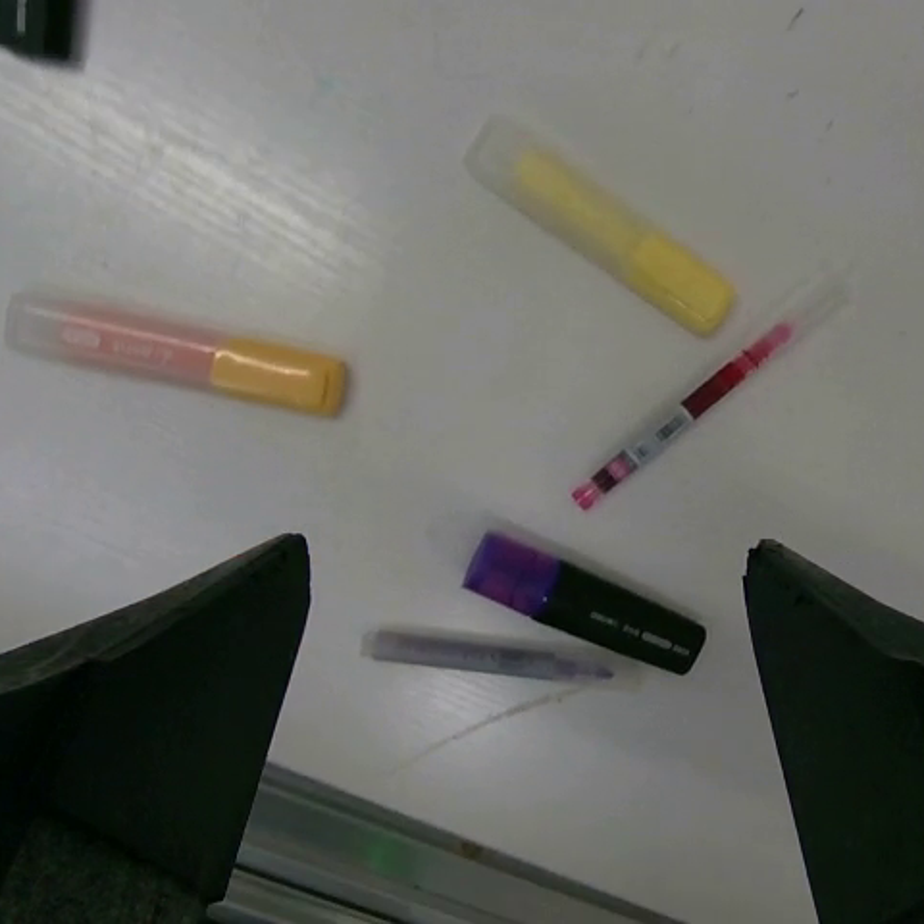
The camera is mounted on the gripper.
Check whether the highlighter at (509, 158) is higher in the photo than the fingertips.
yes

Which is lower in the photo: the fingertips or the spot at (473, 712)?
the spot at (473, 712)

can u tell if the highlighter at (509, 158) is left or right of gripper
left

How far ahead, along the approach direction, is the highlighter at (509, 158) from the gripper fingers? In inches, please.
7.5in

